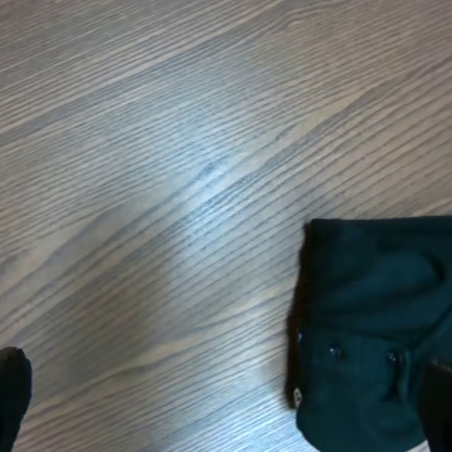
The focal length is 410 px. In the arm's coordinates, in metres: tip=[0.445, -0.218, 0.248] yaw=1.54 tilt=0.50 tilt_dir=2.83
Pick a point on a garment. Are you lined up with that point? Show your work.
Garment: at (422, 293)
Where the gripper would land: (179, 273)
Gap right in the image ≈ 0.175 m
Gap up in the image ≈ -0.009 m
Image right, in the arm's axes = (cos(yaw), sin(yaw)) = (cos(1.54), sin(1.54)) = (0.031, 1.000)
Image up, in the arm's axes = (-sin(yaw), cos(yaw)) = (-1.000, 0.031)
Move = gap right * image right + gap up * image up = 0.175 * (0.031, 1.000) + (-0.009) * (-1.000, 0.031) = (0.014, 0.175) m
Target = tip + move = (0.445, -0.218) + (0.014, 0.175) = (0.459, -0.043) m
Distance to move = sqrt(0.014^2 + 0.175^2) = 0.176 m
Lined up (within 0.02 m)? 0.176 >= 0.02, so no
